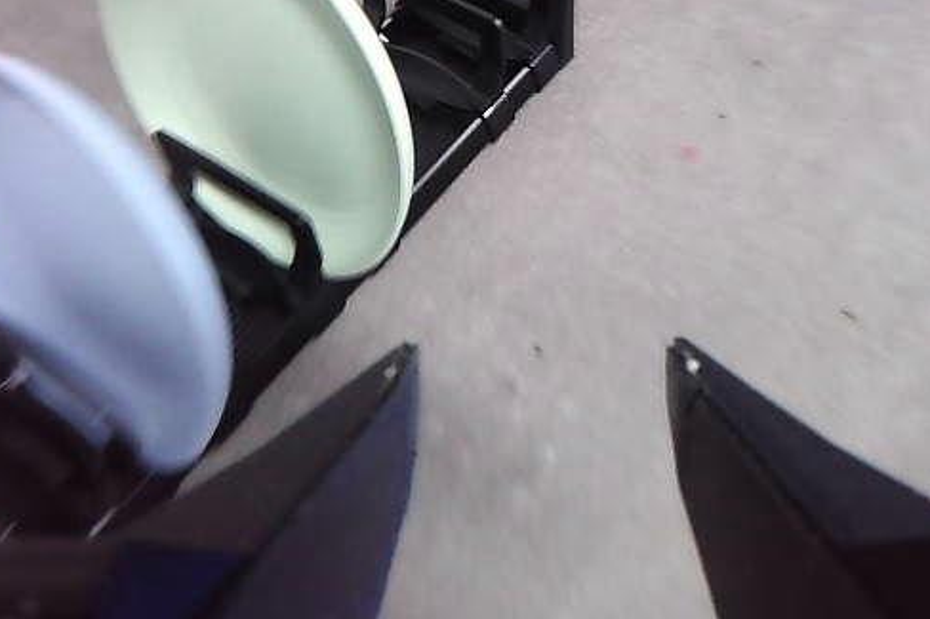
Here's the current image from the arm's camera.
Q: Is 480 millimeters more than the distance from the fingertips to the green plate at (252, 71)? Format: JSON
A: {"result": true}
